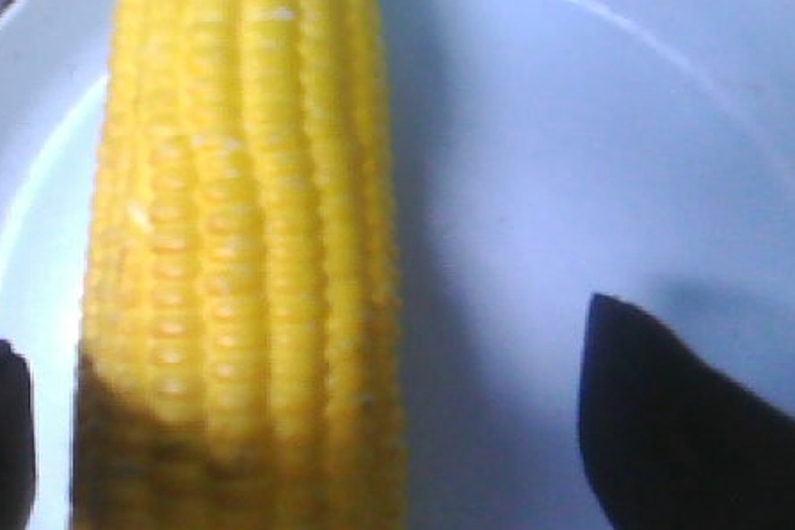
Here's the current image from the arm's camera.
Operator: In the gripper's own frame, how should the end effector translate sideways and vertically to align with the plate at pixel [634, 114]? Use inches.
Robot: You'd move 2.2 inches to the right and 1.0 inches up.
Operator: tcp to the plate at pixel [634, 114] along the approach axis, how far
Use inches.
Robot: 1.9 inches.
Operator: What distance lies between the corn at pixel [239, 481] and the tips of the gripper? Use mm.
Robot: The gap is 15 millimetres.
